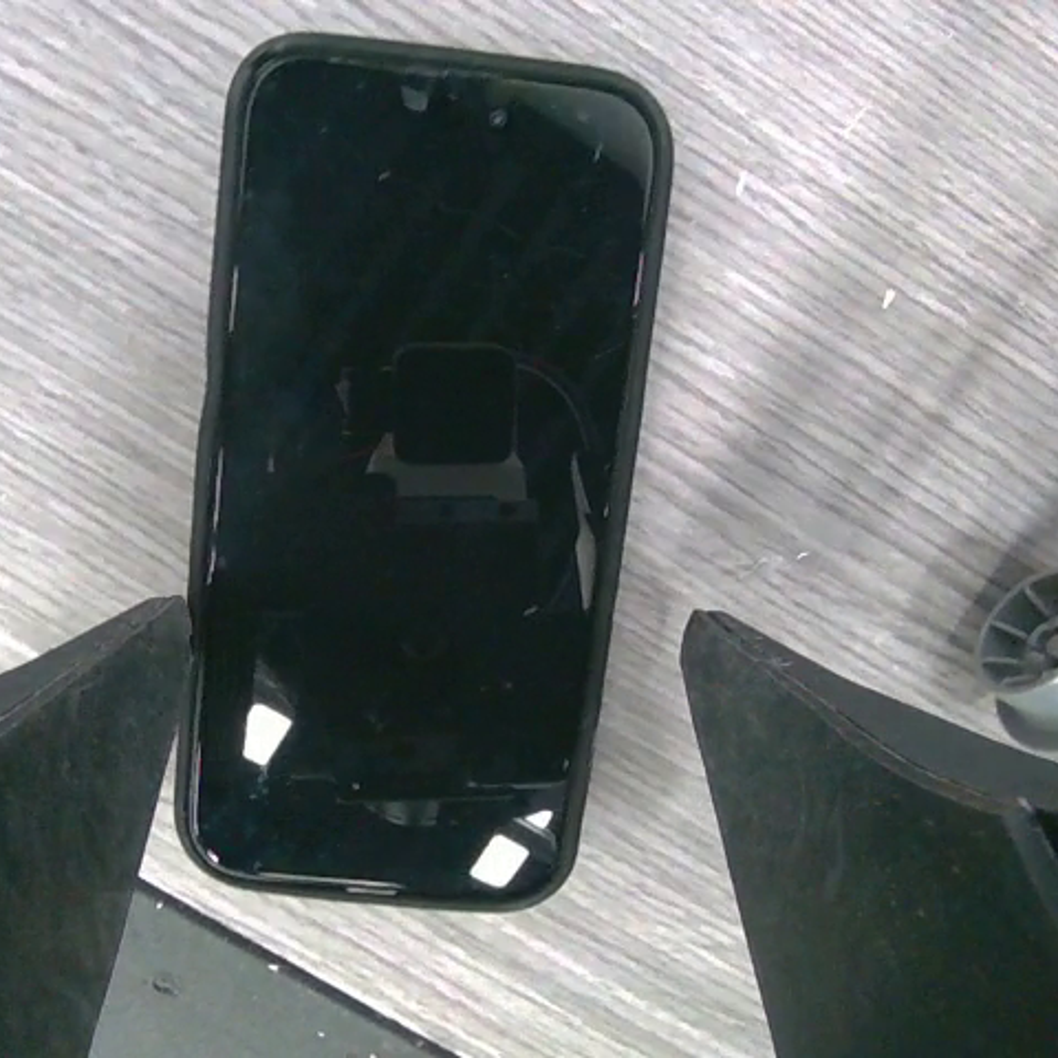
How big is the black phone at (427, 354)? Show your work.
Actual span ≈ 15.4 cm
Edge pixels: (373, 899), (457, 52)
Span in the image = √((457 − 373)² + (899 − 52)²) = 851 px
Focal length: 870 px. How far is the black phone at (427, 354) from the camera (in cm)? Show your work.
Distance = focal length × actual span ÷ span in the image = 870 × 15.4 ÷ 851 = 15.7 cm
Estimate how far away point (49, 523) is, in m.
0.162
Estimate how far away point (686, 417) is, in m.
0.160
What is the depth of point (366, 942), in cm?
17.4
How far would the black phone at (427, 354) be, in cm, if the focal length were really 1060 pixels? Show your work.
Distance = focal length × actual span ÷ span in the image = 1060 × 15.4 ÷ 851 = 19.2 cm
